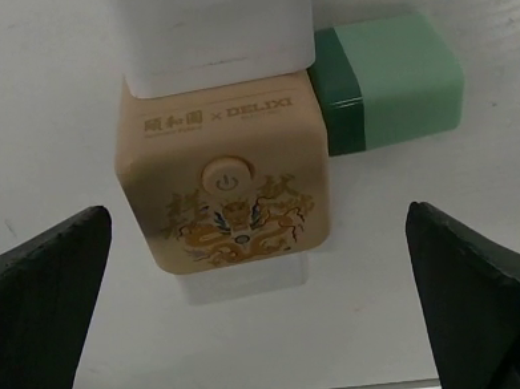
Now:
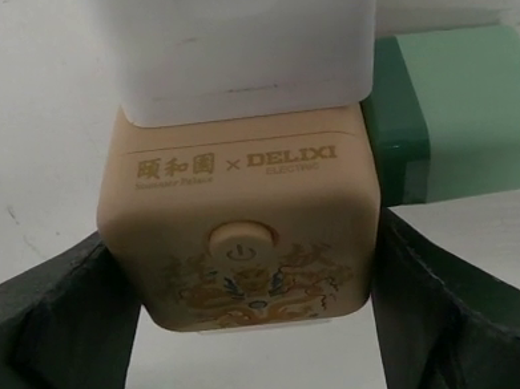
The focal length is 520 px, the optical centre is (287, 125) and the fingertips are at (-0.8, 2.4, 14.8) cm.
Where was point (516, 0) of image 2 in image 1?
out of view
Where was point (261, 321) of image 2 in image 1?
[246, 258]
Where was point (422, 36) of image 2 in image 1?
[355, 25]
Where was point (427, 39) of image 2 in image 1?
[358, 26]
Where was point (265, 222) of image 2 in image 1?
[244, 156]
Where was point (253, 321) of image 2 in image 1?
[239, 258]
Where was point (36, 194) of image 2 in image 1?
[34, 204]
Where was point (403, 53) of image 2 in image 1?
[339, 37]
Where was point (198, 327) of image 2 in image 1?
[195, 267]
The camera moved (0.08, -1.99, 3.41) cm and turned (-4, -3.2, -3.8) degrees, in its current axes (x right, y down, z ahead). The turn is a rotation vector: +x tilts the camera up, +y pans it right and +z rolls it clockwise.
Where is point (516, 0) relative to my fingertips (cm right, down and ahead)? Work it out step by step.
Match in image 1: out of view, so can't triangulate
Depth ≈ 13.9 cm
Right of the camera = (x − centre x) × depth / focal length = (516 − 287) × 13.9 / 520 = 6.1 cm
Down from the camera = (y − centre y) × depth / focal length = (0 − 125) × 13.9 / 520 = -3.3 cm
From the fingertips = (right, down, depth) − fingertips = (6.1, -3.3, 13.9) − (-0.8, 2.4, 14.8) = (6.9, -5.7, -0.9) cm
Between the fingers? no
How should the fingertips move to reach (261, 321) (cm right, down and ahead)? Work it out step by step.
Match in image 1: (246, 258)
Lens distortion: small
With the camera's turn undone = (246, 258) rotated by (4, 3.2, 3.8) degrees = (268, 218)
Parallax in y = 218 − 321 = -103 px
Pixels from centre = 218 − 125 = 93 px
Depth = (focal length × move down − pixels from centre × move ahead) / parallax = (520 × (-1.99) − 93 × 3.41) / (-103) = (-1034.8 − 317.13) / (-103) = -1351.93 / (-103) = 13.1 cm
Right of the camera = (x − centre x) × depth / focal length = (261 − 287) × 13.1 / 520 = -0.7 cm
Down from the camera = (y − centre y) × depth / focal length = (321 − 125) × 13.1 / 520 = 4.9 cm
From the fingertips = (right, down, depth) − fingertips = (-0.7, 4.9, 13.1) − (-0.8, 2.4, 14.8) = (0.1, 2.5, -1.7) cm
Between the fingers? maybe
